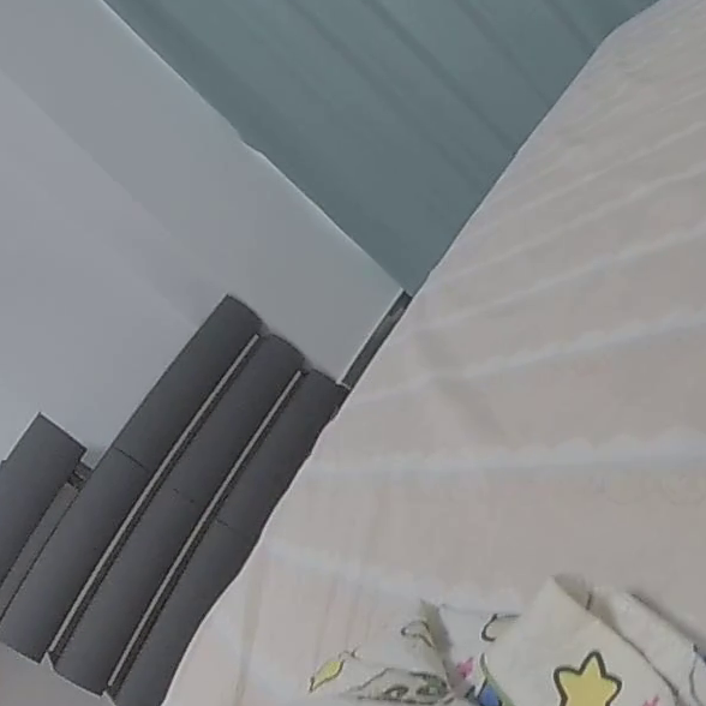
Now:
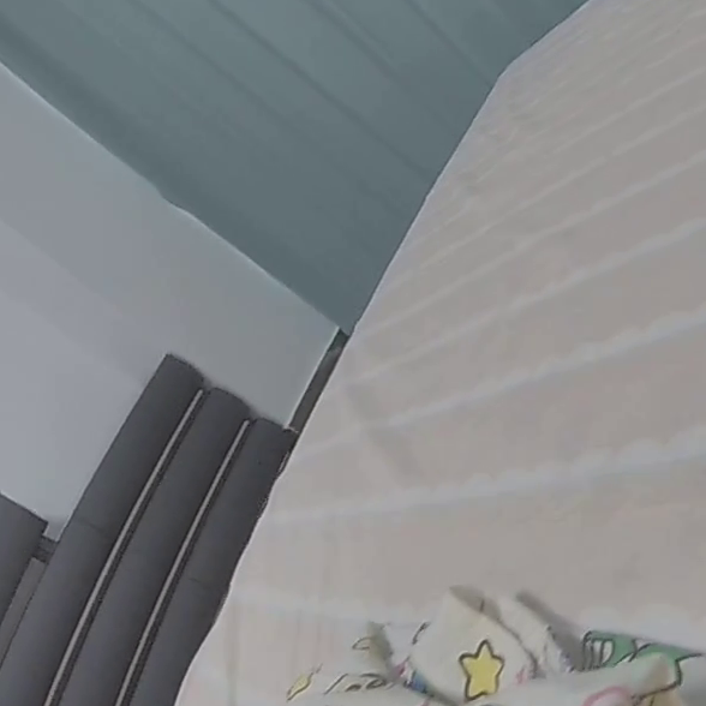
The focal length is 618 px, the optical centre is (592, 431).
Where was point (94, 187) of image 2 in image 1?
[173, 120]
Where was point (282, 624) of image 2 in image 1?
[313, 587]
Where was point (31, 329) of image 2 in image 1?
[94, 254]
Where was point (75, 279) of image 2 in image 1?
[143, 209]
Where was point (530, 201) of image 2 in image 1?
[645, 151]
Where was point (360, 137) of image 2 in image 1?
[449, 96]
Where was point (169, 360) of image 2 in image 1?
[229, 301]
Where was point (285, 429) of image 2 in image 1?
[337, 383]
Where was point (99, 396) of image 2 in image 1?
[154, 329]
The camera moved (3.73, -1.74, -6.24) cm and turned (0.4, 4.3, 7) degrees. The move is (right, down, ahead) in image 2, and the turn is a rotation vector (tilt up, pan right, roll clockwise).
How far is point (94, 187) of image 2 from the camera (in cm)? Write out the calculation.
Match in image 1: (173, 120)
Lens distortion: too large to triangulate
Depth ~ 156.2 cm
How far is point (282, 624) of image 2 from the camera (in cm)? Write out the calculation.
Match in image 1: (313, 587)
Lens distortion: too large to triangulate
Depth ~ 41.5 cm
